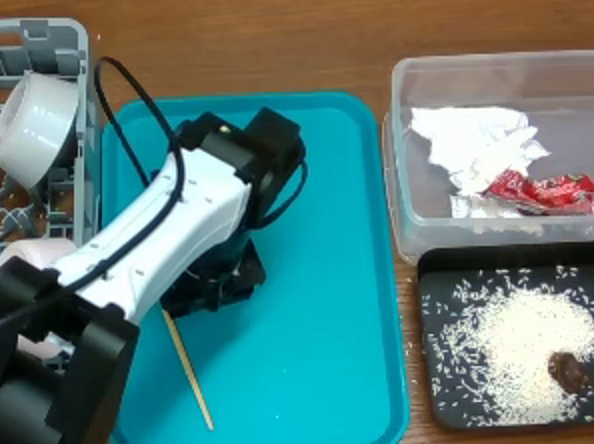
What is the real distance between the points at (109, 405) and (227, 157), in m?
0.213
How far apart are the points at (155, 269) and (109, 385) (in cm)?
8.7
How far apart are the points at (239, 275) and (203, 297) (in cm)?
4.1
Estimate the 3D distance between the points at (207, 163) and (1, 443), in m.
0.242
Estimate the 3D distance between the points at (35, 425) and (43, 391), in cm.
2.2
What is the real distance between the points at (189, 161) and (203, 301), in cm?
20.7
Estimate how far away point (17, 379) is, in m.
0.550
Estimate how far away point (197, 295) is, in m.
0.818
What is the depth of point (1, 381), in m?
0.548
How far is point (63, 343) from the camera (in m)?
0.565
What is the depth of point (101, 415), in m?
0.533
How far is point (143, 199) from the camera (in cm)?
60.7
